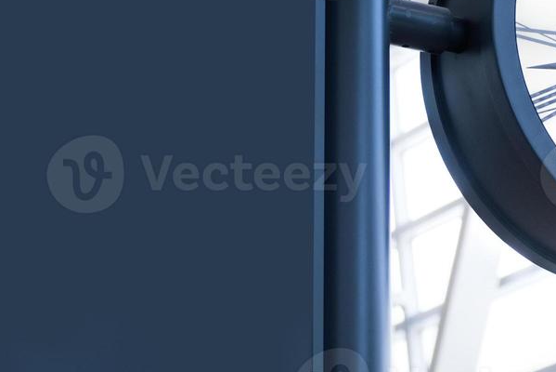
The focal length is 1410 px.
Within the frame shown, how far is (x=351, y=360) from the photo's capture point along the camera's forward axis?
1.66 metres

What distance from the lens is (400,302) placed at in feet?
39.6

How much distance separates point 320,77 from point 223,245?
0.26 meters

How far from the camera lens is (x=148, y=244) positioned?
5.49ft

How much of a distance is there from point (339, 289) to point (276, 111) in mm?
244

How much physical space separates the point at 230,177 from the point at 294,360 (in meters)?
0.25

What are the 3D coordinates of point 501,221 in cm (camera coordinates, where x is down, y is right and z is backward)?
(5, 32, -199)

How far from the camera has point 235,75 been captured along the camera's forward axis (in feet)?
5.93

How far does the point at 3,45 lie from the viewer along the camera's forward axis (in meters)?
1.70

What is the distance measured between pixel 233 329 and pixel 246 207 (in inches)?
6.3

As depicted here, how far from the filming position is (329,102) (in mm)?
1808

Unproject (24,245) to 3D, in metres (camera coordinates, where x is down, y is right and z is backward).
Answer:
(0.07, -0.28, -1.61)

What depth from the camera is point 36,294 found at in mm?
1588

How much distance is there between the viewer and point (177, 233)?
1.69 meters

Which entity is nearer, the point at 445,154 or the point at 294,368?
the point at 294,368

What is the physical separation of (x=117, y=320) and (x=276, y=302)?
20 cm

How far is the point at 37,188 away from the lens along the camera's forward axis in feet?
5.38

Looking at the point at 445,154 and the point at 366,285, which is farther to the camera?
the point at 445,154

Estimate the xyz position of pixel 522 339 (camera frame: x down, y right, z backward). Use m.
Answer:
(1.17, 1.85, -10.60)

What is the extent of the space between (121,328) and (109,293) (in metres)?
0.04
